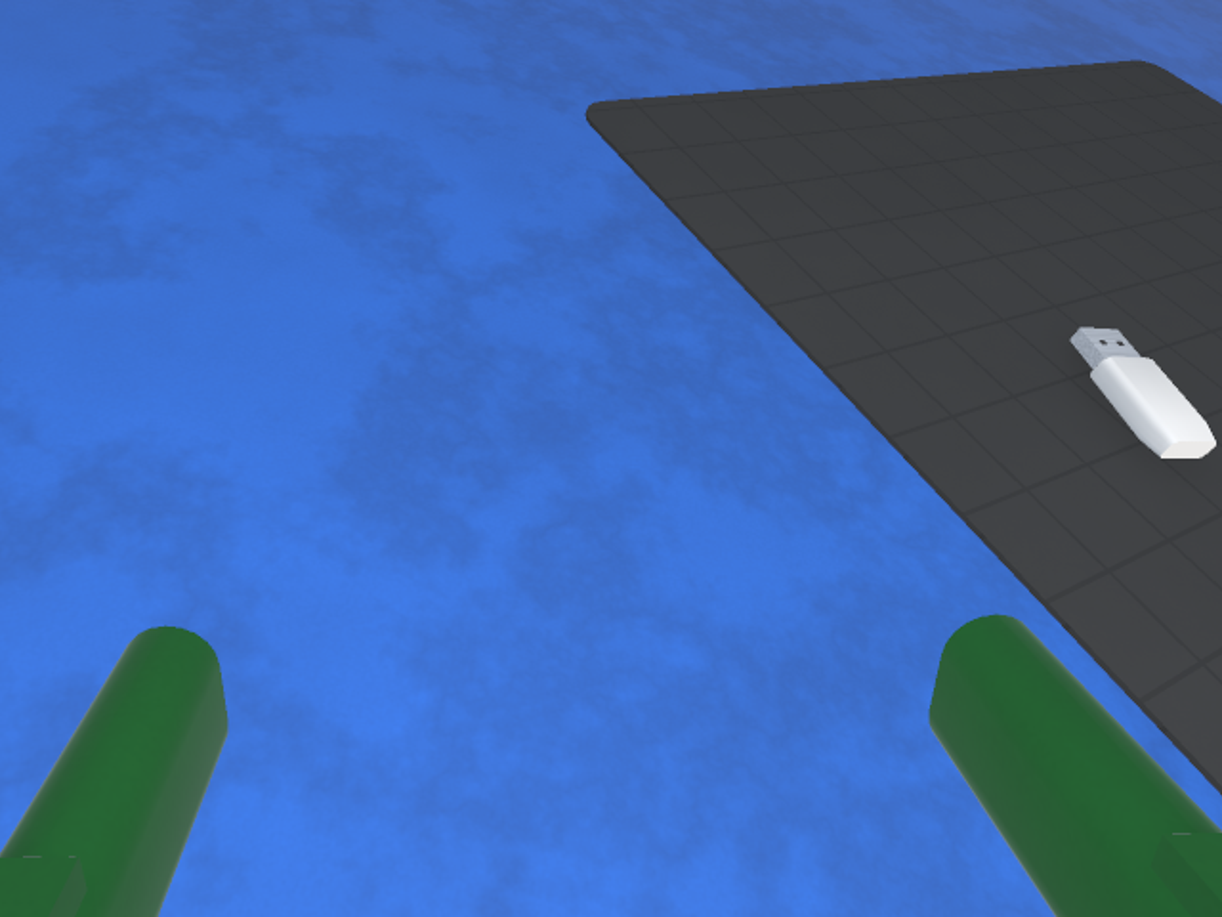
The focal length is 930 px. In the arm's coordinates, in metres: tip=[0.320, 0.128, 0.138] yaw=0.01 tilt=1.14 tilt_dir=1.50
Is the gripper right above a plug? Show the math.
Plug: pixel (1144, 396)
Spot straight below the gripper: (512, 813)
Error right in the image ≈ 0.151 m
Error up in the image ≈ 0.102 m
Image right, in the arm's axes = (cos(yaw), sin(yaw)) = (cos(0.01), sin(0.01)) = (1.000, 0.010)
Image up, in the arm's axes = (-sin(yaw), cos(yaw)) = (-0.010, 1.000)
Move = error right × image right + error up × image up = 0.151 × (1.000, 0.010) + 0.102 × (-0.010, 1.000) = (0.150, 0.104) m
Target = tip + move = (0.320, 0.128) + (0.150, 0.104) = (0.470, 0.232) m
Distance to move = √(0.150² + 0.104²) = 0.183 m
Lined up (within 0.02 m)? 0.183 ≥ 0.02, so no
